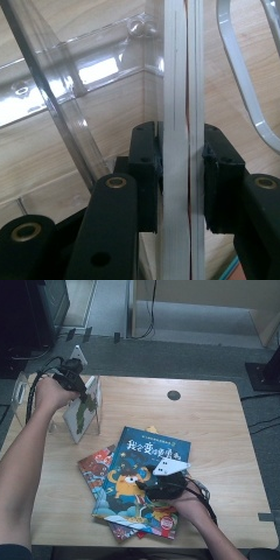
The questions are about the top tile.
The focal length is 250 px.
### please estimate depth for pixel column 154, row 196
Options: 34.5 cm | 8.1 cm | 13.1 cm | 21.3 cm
8.1 cm

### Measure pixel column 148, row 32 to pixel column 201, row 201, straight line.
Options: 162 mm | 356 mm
162 mm

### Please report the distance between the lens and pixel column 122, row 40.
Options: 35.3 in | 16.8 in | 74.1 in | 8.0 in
8.0 in

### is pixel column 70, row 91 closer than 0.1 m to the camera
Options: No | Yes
No

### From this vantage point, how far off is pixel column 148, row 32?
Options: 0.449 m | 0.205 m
0.205 m

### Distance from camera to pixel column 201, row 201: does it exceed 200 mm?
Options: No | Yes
No

